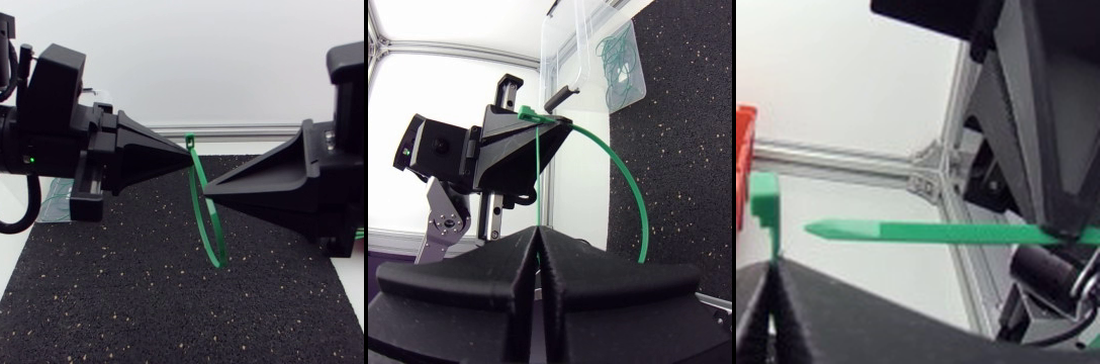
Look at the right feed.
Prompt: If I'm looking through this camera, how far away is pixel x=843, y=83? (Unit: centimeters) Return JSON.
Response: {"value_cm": 78.2}

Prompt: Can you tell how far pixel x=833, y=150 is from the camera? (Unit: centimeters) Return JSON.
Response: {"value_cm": 81.5}

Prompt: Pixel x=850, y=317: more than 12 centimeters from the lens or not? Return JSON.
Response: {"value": false}

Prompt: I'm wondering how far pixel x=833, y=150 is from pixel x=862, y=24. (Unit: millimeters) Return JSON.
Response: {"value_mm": 197}

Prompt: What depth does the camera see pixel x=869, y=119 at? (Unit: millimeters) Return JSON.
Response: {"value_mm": 814}

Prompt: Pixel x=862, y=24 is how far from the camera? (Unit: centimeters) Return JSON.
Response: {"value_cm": 74.6}

